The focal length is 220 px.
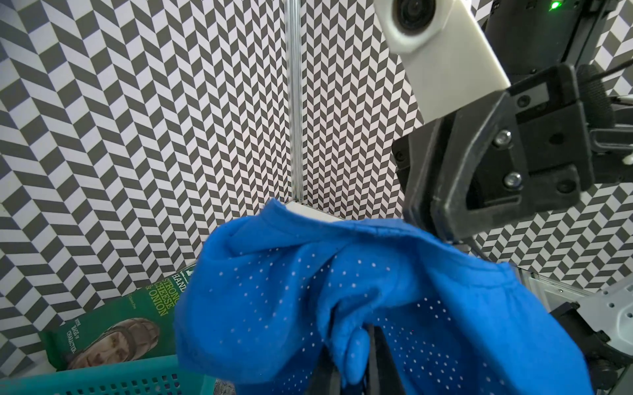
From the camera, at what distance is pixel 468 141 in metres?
0.094

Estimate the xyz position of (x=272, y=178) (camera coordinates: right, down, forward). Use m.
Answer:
(-0.210, -0.103, 0.761)

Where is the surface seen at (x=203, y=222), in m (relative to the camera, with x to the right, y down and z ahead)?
(-0.335, 0.028, 0.565)

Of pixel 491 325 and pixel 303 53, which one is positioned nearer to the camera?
pixel 491 325

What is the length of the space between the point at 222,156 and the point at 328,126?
334 millimetres

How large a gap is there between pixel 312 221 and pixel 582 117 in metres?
0.137

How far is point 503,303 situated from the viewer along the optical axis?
3.05 inches

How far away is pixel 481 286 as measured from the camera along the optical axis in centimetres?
7.6

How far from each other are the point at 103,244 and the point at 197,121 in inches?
11.09

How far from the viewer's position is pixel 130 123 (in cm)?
38.5

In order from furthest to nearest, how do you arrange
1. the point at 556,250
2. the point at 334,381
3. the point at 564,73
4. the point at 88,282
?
the point at 556,250 → the point at 88,282 → the point at 564,73 → the point at 334,381

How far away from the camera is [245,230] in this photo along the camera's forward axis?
8.2 cm

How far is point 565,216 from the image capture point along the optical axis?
0.525m

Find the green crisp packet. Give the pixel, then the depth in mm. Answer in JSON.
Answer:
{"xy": [112, 328], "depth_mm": 376}

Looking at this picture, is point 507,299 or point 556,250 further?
point 556,250

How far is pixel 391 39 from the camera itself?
4.97 inches

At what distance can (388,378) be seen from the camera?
0.203 feet

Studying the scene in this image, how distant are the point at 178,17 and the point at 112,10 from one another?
0.319ft

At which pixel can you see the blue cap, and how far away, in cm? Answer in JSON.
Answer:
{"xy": [274, 290], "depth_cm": 7.5}
